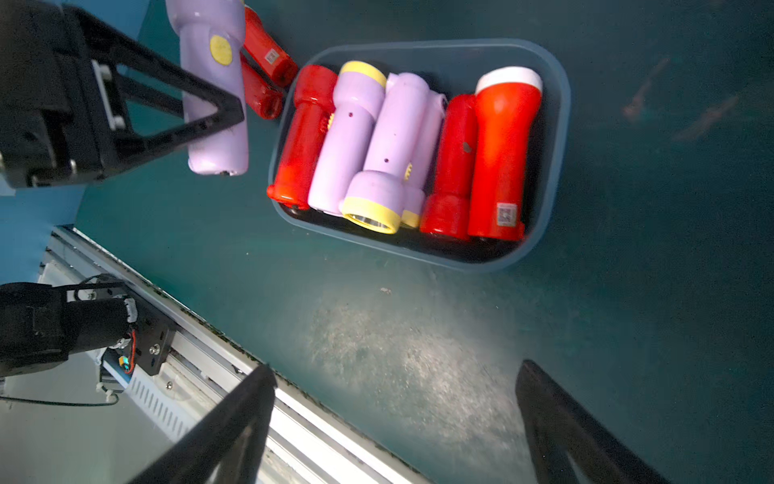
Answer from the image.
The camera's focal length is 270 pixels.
Q1. the move, not forward, that aims the claw at the storage box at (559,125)?
A1. right 11.7 cm, up 6.5 cm

Q2. aligned with the flashlights within 5 cm? Reply YES or NO.
A2. NO

Q3. How far should the end effector advance along its axis to be level with the storage box?
A3. 13.3 cm

